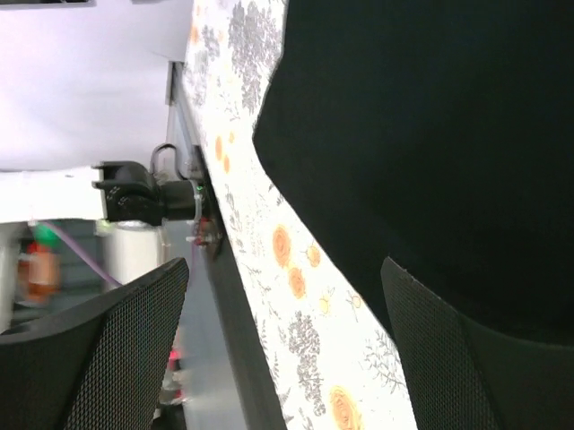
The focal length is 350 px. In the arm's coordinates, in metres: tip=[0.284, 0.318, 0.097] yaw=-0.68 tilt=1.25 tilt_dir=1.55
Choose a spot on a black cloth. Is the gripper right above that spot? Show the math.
Black cloth: pixel (413, 134)
Where the gripper would land: (409, 254)
Offset right in the picture ~ 0.007 m
Offset up in the picture ~ 0.060 m
Picture right, in the arm's axes = (cos(yaw), sin(yaw)) = (cos(-0.68), sin(-0.68)) = (0.778, -0.629)
Picture up, in the arm's axes = (-sin(yaw), cos(yaw)) = (0.629, 0.778)
Move = offset right * picture right + offset up * picture up = 0.007 * (0.778, -0.629) + 0.060 * (0.629, 0.778) = (0.043, 0.042) m
Goal = tip + move = (0.284, 0.318) + (0.043, 0.042) = (0.327, 0.360) m
Length of the move = sqrt(0.043**2 + 0.042**2) = 0.060 m
Lined up (within 0.02 m)? 0.060 >= 0.02, so no
